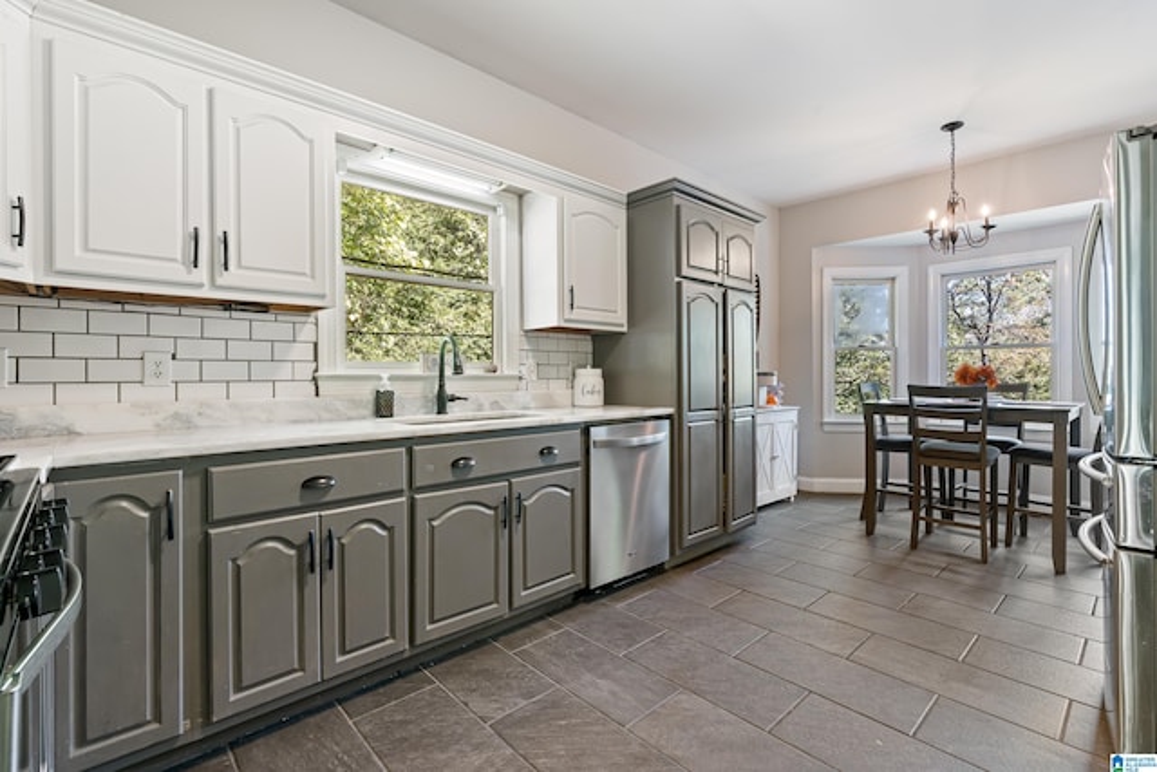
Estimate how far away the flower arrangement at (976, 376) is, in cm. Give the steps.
Opposite edges: (953, 372), (997, 377)
Real size ~ 30.5 cm
Apparent size = sqrt((997 - 953)**2 + (377 - 372)**2) = 44 px
Focal length ~ 550 px
Distance = focal length * real size / apparent size = 550 * 30.5 / 44 = 381.2 cm
